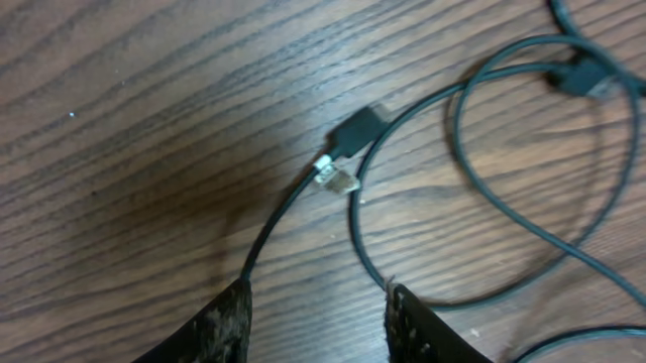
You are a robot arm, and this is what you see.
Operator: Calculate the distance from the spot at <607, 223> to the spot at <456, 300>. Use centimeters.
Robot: Roughly 8.6 centimeters
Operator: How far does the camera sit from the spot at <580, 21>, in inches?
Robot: Roughly 5.7 inches
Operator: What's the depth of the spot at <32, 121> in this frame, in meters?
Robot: Roughly 0.117 meters
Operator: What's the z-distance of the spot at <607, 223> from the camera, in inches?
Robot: Roughly 6.3 inches
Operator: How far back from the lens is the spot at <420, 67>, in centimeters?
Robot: Roughly 13.7 centimeters
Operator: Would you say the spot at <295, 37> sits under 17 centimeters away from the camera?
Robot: Yes
